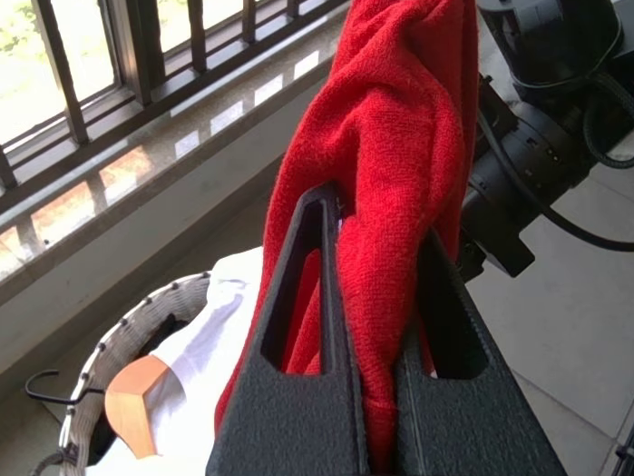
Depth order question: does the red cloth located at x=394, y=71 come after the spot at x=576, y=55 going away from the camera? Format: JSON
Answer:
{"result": false}
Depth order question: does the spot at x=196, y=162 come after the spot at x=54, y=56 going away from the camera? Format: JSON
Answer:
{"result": true}
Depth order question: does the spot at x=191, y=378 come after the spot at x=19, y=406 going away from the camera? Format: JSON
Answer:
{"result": false}
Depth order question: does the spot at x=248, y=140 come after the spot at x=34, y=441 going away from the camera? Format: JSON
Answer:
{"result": true}
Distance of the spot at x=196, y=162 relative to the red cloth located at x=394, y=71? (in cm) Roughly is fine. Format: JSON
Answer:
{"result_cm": 91}
